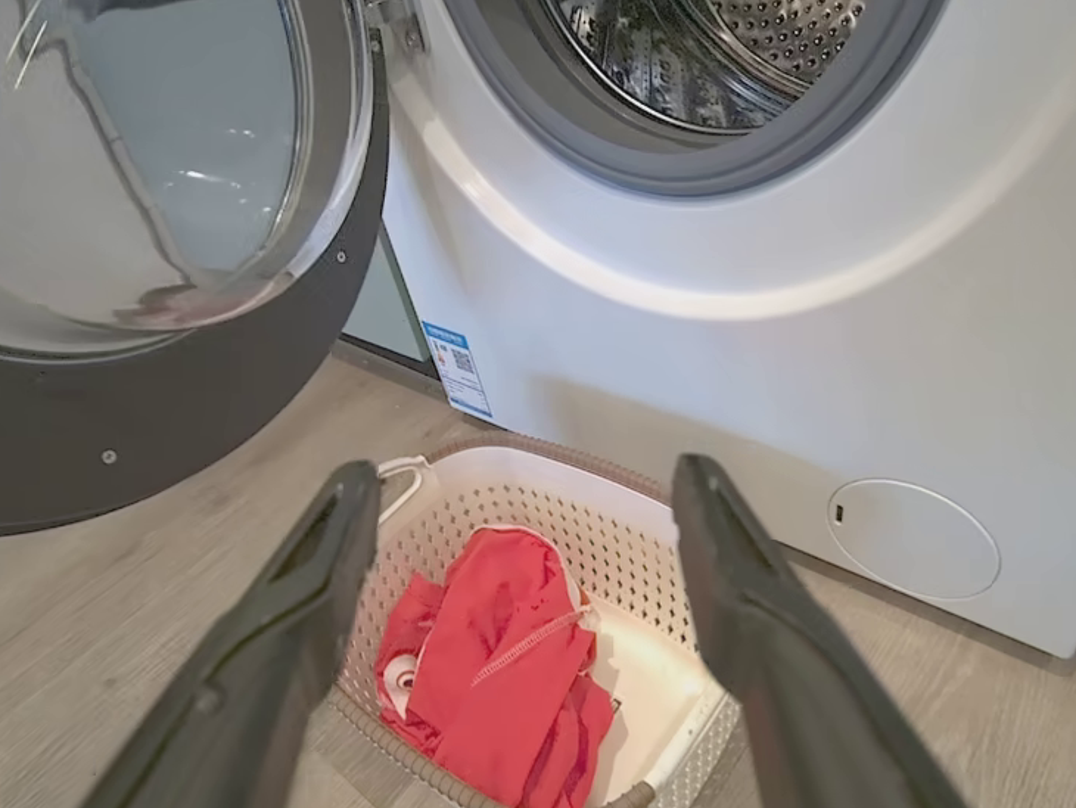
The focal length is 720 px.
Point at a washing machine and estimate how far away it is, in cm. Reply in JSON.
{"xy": [805, 117], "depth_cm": 37.9}
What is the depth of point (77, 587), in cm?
74.8
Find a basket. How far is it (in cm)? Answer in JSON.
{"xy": [503, 478], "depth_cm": 57.6}
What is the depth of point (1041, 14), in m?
0.29
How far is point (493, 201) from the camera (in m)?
0.57
